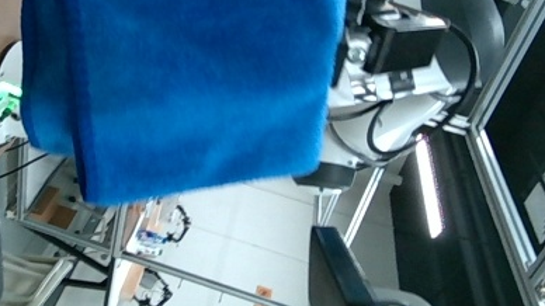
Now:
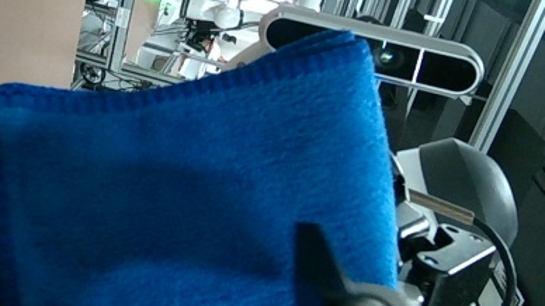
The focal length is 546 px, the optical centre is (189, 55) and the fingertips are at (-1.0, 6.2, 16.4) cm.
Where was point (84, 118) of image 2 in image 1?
out of view
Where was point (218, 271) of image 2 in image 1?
out of view
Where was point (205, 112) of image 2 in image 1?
out of view
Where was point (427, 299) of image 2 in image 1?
[379, 50]
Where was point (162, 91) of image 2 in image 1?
out of view
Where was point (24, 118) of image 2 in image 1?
out of view
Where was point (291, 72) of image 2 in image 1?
out of view
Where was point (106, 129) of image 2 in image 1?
out of view
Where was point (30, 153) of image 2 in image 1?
out of view
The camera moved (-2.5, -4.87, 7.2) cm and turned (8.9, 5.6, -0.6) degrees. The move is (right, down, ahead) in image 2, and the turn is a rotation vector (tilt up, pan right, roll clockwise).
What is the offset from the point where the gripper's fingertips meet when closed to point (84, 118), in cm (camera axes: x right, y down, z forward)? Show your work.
In image 1: out of view, so can't triangulate
Estimated depth ≈ 15.7 cm
Right of the camera = (x − centre x) × depth / focal length = (84 − 189) × 15.7 / 546 = -3.0 cm
Down from the camera = (y − centre y) × depth / focal length = (118 − 55) × 15.7 / 546 = 1.8 cm
From the fingertips = (right, down, depth) − fingertips = (-3.0, 1.8, 15.7) − (-1.0, 6.2, 16.4) = (-2.0, -4.4, -0.7) cm
Between the fingers? no
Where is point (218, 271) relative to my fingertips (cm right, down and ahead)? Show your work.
In image 1: out of view, so can't triangulate
Estimated depth ≈ 15.2 cm
Right of the camera = (x − centre x) × depth / focal length = (218 − 189) × 15.2 / 546 = 0.8 cm
Down from the camera = (y − centre y) × depth / focal length = (271 − 55) × 15.2 / 546 = 6.0 cm
From the fingertips = (right, down, depth) − fingertips = (0.8, 6.0, 15.2) − (-1.0, 6.2, 16.4) = (1.8, -0.2, -1.2) cm
Between the fingers? yes
